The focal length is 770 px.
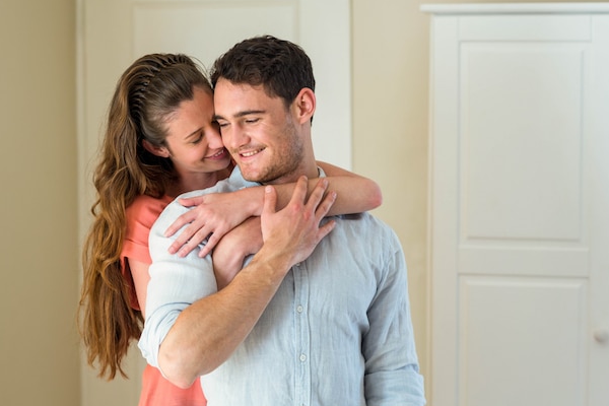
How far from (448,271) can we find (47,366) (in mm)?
1492

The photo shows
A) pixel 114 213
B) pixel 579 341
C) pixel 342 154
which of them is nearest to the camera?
pixel 114 213

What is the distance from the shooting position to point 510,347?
2.58m

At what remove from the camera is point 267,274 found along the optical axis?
4.14 ft

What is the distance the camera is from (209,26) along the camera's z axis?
3.11 m

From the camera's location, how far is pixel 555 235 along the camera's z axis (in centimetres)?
258

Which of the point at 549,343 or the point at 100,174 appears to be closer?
the point at 100,174

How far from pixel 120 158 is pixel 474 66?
1.41 metres

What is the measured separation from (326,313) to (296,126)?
1.15ft

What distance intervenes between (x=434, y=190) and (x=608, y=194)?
57 cm

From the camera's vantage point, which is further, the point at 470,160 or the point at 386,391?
the point at 470,160

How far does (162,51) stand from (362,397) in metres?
2.09

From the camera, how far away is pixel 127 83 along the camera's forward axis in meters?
1.58

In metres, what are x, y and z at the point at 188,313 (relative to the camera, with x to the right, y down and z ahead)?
(-0.18, 0.18, 1.22)

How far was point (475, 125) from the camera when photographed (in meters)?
2.58

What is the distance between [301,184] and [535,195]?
1.42 m

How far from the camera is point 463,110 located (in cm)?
259

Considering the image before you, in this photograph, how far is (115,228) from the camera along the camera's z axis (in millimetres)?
1546

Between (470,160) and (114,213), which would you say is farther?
(470,160)

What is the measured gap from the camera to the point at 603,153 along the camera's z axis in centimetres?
255

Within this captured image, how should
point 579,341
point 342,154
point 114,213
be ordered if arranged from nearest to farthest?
point 114,213 → point 579,341 → point 342,154

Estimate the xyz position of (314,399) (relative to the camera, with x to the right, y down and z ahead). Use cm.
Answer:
(2, 34, 133)

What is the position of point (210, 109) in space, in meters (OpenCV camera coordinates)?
(-0.19, -0.19, 1.57)
